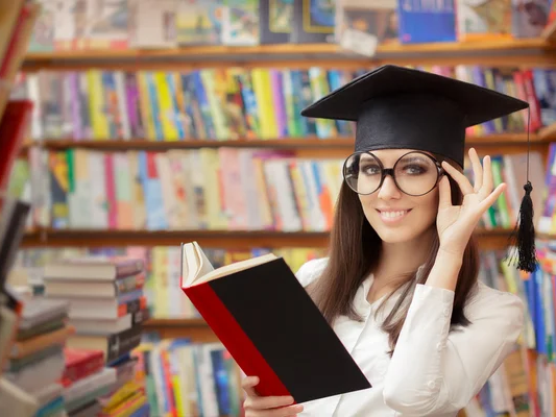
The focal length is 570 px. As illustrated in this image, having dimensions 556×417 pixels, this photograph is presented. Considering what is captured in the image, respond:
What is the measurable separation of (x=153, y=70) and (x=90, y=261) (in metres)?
1.69

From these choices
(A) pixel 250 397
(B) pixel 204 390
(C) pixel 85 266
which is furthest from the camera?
(B) pixel 204 390

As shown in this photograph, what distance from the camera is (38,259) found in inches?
106

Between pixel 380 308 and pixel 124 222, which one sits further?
pixel 124 222

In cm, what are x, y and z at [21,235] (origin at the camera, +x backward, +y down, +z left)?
(-56, 3, 25)

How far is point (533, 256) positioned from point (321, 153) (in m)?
1.48

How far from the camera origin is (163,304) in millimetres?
2629

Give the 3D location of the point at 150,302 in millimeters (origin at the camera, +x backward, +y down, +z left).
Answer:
(-2616, 435, 586)

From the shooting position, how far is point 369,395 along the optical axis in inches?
50.6

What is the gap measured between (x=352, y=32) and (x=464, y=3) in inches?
20.5

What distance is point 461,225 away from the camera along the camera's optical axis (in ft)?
3.89

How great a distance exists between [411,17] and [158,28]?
3.85 ft

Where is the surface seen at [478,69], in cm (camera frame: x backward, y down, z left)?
(-254, -62, -89)

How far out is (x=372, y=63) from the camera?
2723mm

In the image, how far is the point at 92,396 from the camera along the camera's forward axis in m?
1.15

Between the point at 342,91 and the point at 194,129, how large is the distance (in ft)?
4.36

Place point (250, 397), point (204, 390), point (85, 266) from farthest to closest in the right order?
point (204, 390)
point (85, 266)
point (250, 397)

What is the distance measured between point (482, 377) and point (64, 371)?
846 millimetres

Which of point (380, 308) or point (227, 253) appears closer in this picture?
point (380, 308)

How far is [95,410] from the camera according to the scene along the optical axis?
116 cm

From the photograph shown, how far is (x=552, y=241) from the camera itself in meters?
2.27

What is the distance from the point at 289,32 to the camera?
2.64 metres

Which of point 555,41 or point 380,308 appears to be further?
point 555,41
